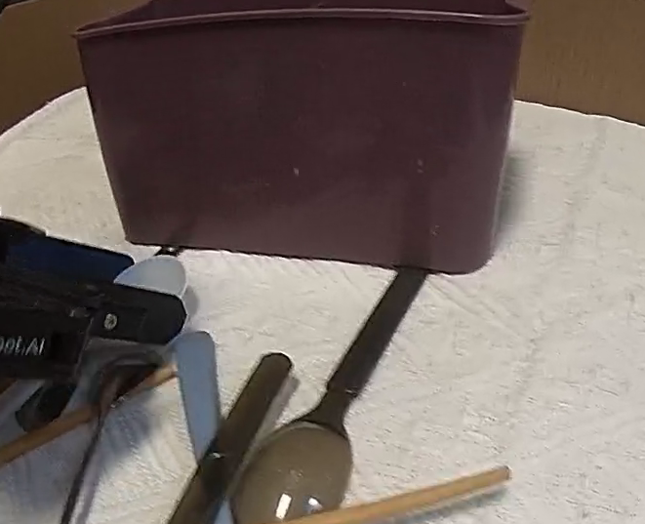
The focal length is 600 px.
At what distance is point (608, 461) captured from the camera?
16.0 cm

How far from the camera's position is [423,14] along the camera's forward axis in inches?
7.31

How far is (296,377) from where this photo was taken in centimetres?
20.5

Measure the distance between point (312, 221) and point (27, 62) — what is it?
1.799 feet

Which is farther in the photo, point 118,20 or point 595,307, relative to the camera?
point 118,20

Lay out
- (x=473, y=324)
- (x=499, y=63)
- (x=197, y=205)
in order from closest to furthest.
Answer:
(x=499, y=63) → (x=473, y=324) → (x=197, y=205)

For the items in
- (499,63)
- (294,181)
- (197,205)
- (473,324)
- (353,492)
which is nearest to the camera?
(353,492)

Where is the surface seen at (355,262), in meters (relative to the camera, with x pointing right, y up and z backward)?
(0.014, 0.000, -0.254)

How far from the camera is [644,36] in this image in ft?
1.12

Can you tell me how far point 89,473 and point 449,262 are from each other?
158 mm

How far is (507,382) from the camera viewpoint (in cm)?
19.2

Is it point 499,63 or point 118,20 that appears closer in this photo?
point 499,63

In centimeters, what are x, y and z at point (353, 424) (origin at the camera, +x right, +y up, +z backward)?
(0.9, -5.1, -18.5)

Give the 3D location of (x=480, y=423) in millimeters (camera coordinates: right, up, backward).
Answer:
(49, -51, -179)

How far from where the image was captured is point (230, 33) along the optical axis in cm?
20.9

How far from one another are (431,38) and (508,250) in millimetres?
106

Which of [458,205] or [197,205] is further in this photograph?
[197,205]

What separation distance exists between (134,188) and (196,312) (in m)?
0.07

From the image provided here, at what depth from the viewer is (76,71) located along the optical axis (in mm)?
586

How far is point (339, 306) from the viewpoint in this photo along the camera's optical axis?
23.3cm

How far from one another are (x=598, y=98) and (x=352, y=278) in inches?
9.95

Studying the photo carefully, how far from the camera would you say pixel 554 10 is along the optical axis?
0.36m

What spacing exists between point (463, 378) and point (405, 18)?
0.403 ft
